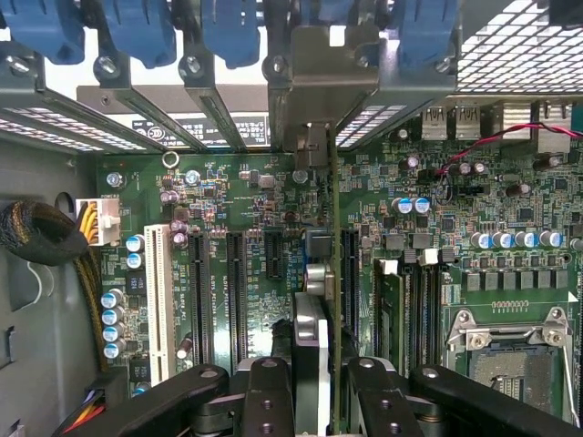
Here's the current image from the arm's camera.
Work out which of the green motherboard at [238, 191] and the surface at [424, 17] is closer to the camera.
The surface at [424, 17].
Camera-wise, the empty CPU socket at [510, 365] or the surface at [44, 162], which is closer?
The surface at [44, 162].
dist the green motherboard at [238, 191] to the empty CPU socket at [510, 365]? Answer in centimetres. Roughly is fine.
19 centimeters.
